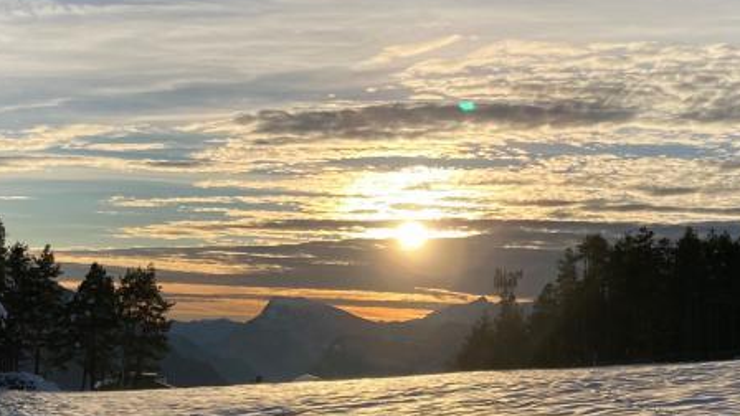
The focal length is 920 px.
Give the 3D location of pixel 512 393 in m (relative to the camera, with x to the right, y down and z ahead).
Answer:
(4.06, 5.25, 25.32)

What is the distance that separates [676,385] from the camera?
23661mm

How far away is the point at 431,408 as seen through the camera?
2316 cm

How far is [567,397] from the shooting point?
23151 millimetres

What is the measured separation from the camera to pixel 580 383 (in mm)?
26917

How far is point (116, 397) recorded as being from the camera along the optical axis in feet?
129

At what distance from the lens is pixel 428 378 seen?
3501cm

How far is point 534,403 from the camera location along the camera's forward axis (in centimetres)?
2231

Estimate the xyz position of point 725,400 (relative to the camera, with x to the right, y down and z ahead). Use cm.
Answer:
(778, 420, 1920)

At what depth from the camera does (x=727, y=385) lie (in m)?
22.2

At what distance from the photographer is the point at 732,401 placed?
1874 cm
